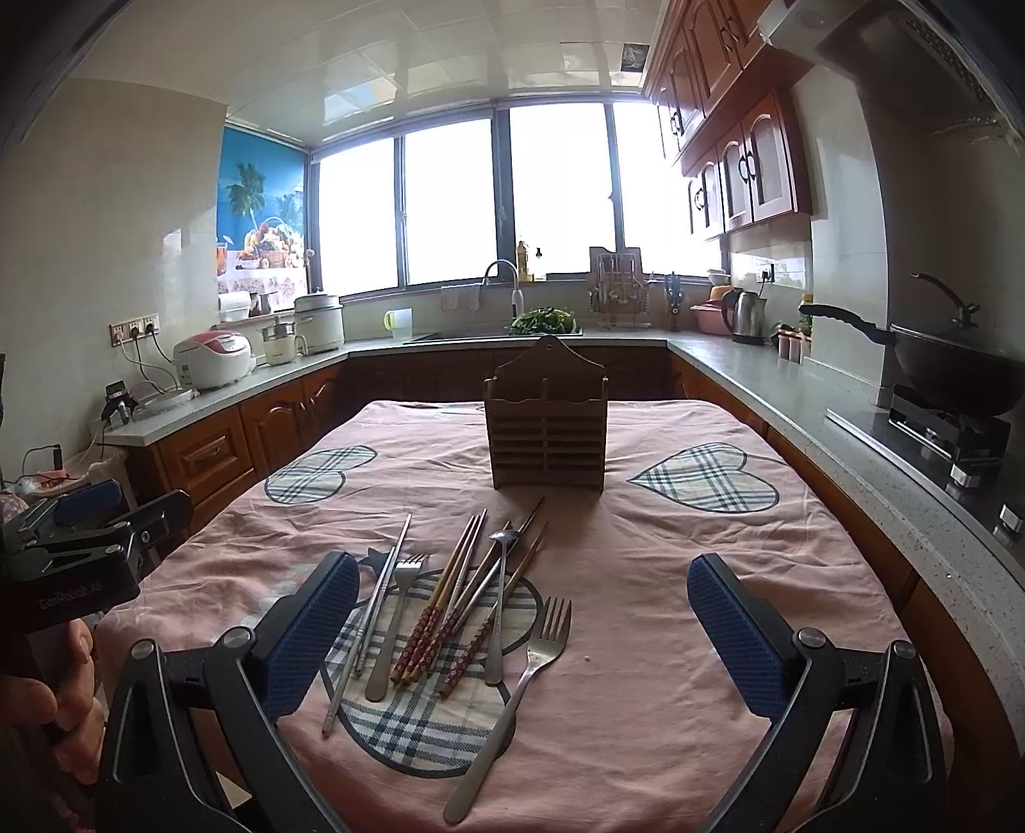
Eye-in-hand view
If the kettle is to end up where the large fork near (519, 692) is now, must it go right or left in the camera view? Left.
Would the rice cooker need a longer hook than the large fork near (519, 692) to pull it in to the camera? Yes.
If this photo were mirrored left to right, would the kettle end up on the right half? No.
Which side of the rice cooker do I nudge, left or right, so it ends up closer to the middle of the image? Left.
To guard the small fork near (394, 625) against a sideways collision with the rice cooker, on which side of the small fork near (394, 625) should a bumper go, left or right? Left.
